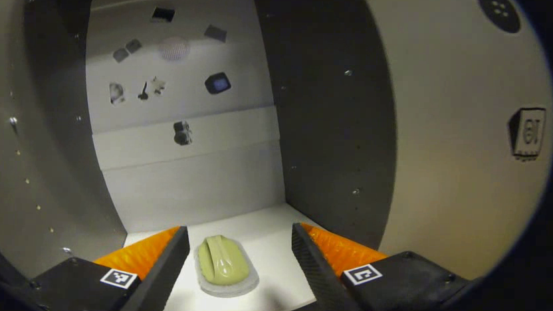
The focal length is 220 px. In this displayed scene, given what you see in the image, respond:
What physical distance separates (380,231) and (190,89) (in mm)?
390

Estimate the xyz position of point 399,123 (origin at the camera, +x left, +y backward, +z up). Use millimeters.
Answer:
(-117, -173, 28)

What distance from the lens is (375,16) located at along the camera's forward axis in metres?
0.145

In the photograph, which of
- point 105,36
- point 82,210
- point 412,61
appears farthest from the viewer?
point 105,36

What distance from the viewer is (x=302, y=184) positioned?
0.390 meters

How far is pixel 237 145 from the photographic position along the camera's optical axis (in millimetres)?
397

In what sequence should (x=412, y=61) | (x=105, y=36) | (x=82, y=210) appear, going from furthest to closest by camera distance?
(x=105, y=36) → (x=82, y=210) → (x=412, y=61)

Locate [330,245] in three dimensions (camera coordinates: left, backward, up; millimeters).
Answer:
(-36, -120, -64)

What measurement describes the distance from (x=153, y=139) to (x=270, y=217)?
0.277m

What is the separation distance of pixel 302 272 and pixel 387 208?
0.145m

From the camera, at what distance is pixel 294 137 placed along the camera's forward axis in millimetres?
380

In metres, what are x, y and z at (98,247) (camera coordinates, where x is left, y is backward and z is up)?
(0.236, -0.195, -0.166)

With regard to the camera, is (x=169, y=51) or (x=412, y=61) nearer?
(x=412, y=61)

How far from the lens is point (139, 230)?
33.9 centimetres

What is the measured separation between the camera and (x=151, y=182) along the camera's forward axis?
0.337 metres

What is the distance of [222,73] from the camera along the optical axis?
14.27 inches

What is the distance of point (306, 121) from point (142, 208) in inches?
13.65

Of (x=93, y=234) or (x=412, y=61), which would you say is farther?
(x=93, y=234)

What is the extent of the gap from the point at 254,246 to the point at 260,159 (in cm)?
19.4

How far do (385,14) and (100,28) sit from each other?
469mm

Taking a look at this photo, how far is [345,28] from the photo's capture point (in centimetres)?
18.8

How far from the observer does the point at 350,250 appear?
0.110m

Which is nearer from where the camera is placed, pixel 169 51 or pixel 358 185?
pixel 358 185
